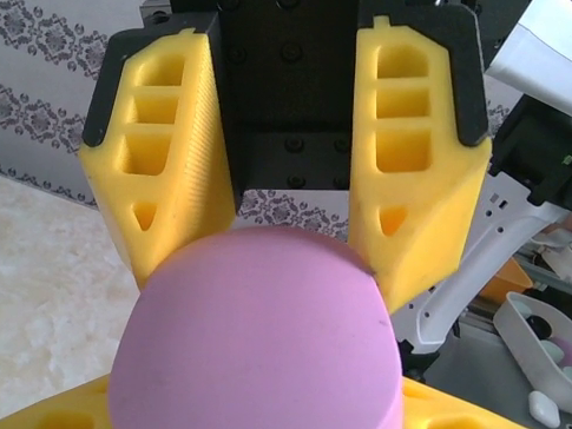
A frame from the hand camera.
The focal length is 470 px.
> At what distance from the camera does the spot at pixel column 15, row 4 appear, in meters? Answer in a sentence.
The estimated depth of the spot at pixel column 15, row 4 from the camera is 0.627 meters.
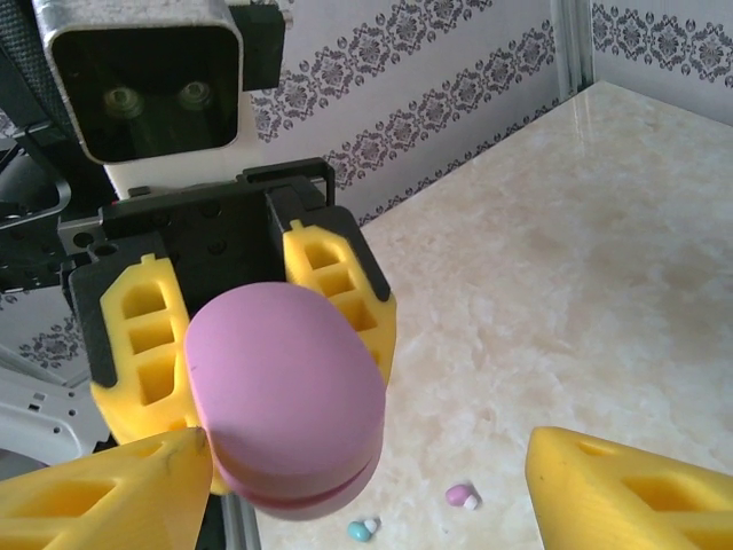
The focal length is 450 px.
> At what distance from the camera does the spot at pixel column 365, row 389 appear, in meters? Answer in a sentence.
The estimated depth of the spot at pixel column 365, row 389 from the camera is 0.101 meters.
